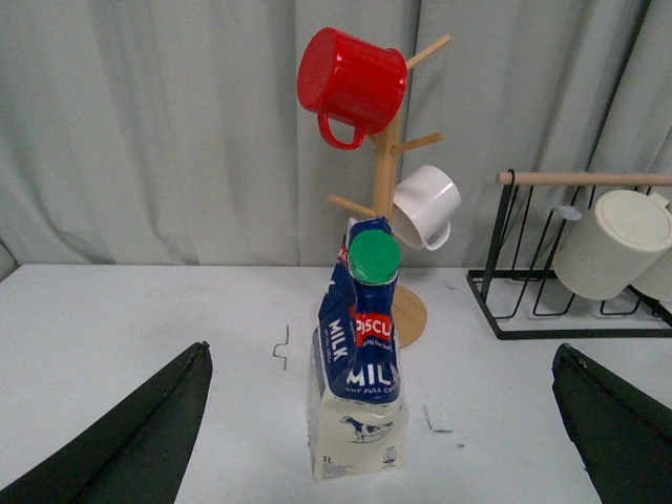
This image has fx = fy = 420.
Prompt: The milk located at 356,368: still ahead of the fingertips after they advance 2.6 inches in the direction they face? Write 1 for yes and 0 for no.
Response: 1

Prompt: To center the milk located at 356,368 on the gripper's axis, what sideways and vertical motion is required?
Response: right: 0.2 inches and down: 4.6 inches

